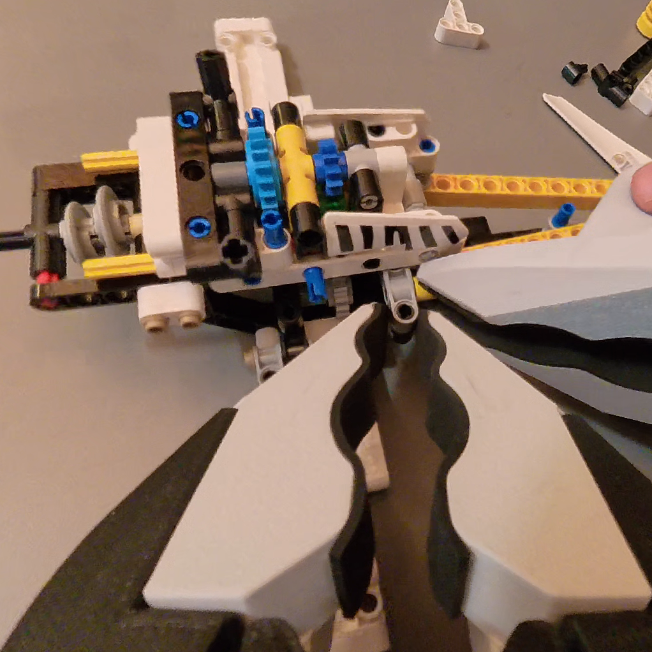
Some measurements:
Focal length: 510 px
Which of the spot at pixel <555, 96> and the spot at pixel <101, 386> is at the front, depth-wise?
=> the spot at pixel <101, 386>
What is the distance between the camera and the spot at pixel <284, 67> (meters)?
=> about 0.232 metres
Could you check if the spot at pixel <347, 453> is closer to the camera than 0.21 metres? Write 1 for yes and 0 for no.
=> 1
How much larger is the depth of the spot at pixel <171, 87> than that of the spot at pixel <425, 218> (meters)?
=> about 0.082 metres
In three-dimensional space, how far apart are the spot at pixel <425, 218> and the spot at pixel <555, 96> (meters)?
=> about 0.168 metres
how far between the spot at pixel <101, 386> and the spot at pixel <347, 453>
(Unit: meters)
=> about 0.102 metres
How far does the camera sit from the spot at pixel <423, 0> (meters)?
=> about 0.267 metres
